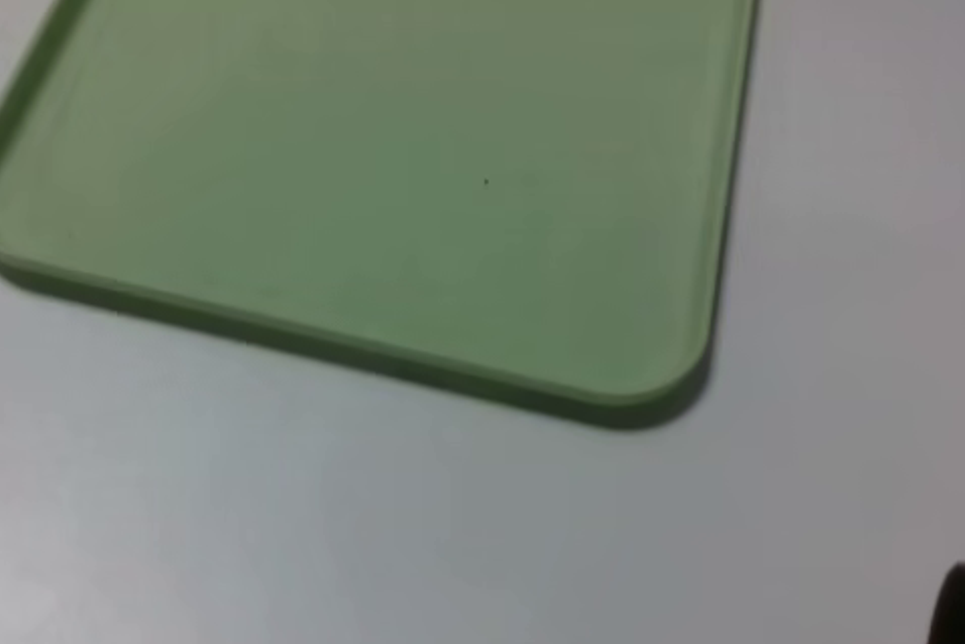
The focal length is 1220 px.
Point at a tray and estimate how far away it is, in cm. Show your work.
Position in the image: (408, 130)
Edge pixels: (23, 66), (733, 159)
Apparent size = sqrt((733 - 23)**2 + (159 - 66)**2) = 716 px
Physical size ~ 27.4 cm
Distance from the camera = focal length * physical size / apparent size = 1220 * 27.4 / 716 = 46.7 cm
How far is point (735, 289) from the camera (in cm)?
44.3
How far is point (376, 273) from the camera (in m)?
0.436
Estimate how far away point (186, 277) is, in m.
0.431
